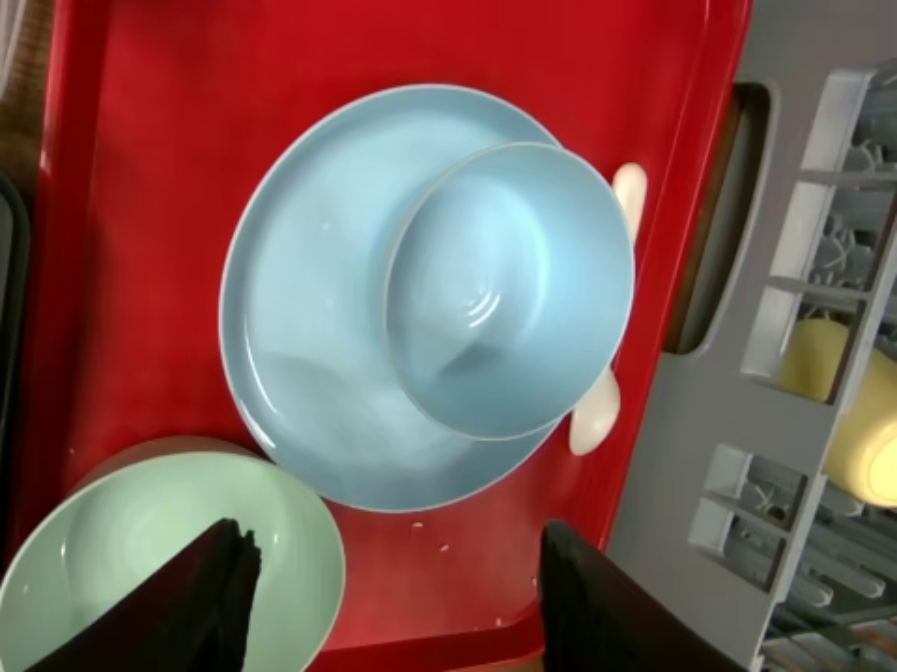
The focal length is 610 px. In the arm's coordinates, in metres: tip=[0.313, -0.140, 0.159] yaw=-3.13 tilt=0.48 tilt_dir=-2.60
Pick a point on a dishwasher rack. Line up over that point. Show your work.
Dishwasher rack: at (838, 241)
Going straight down, the gripper lands at: (231, 345)
Offset right in the image ≈ 0.275 m
Offset up in the image ≈ 0.038 m
Image right, in the arm's axes = (cos(yaw), sin(yaw)) = (cos(-3.13), sin(-3.13)) = (-1.000, -0.012)
Image up, in the arm's axes = (-sin(yaw), cos(yaw)) = (0.012, -1.000)
Move = offset right · image right + offset up · image up = 0.275 · (-1.000, -0.012) + 0.038 · (0.012, -1.000) = (-0.275, -0.041) m
Target = tip + move = (0.313, -0.140) + (-0.275, -0.041) = (0.038, -0.181) m
Distance to move = √((-0.275)² + (-0.041)²) = 0.278 m
Lined up before the move (within 0.02 m)? 0.278 ≥ 0.02, so no
